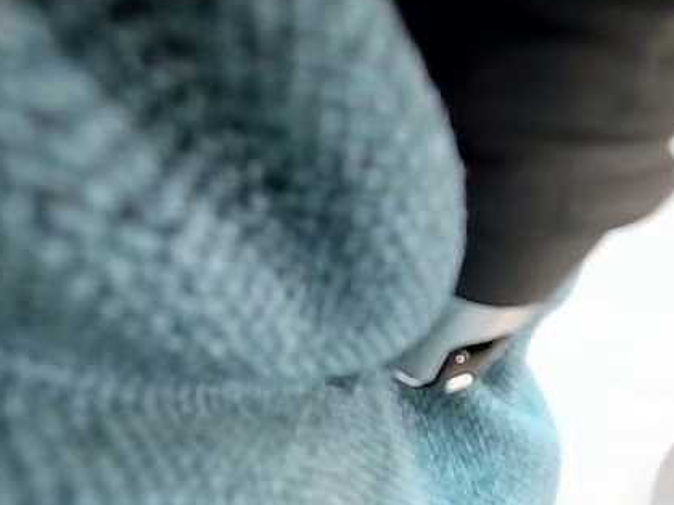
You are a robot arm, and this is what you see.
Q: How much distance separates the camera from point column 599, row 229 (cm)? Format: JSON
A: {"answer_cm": 7.5}
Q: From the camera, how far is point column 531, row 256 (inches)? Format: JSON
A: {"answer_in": 3.1}
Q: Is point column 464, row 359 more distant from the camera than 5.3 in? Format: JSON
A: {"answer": false}
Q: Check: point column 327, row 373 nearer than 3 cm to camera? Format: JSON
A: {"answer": false}
